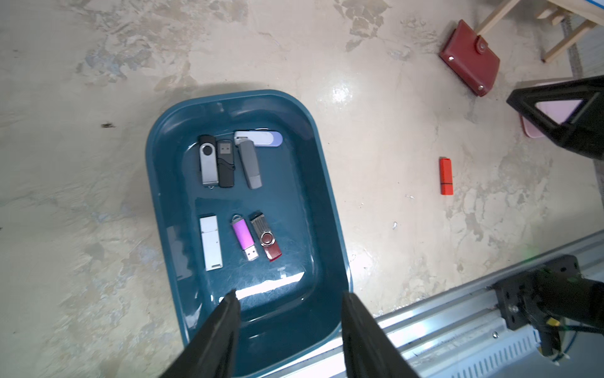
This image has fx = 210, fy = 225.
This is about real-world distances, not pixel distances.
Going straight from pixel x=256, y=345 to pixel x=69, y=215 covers 23.2 cm.
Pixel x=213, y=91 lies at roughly 26.4 cm from the camera.
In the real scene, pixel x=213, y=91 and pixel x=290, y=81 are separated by 10.1 cm, point to point.
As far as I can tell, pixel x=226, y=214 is 25.3 cm from the camera.
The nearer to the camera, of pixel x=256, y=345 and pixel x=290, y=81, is pixel x=256, y=345.
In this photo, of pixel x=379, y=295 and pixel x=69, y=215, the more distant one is pixel x=379, y=295.
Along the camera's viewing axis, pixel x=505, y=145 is 38.1 cm out.
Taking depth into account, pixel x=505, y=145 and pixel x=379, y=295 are 34.8 cm apart.
